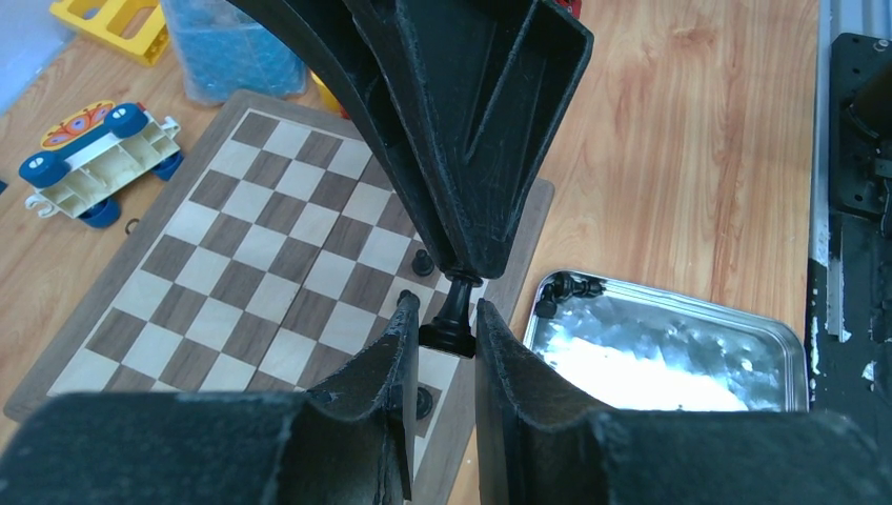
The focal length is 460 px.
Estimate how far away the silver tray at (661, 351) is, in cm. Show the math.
Real size ≈ 19.3 cm
Edge pixels: (529, 324), (807, 386)
Apparent size = √((807 − 529)² + (386 − 324)²) = 285 px
Depth = focal length × real size / apparent size = 460 × 19.3 / 285 = 31.2 cm
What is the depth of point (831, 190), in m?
0.368
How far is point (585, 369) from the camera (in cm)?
31.5
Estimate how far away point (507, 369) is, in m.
0.090
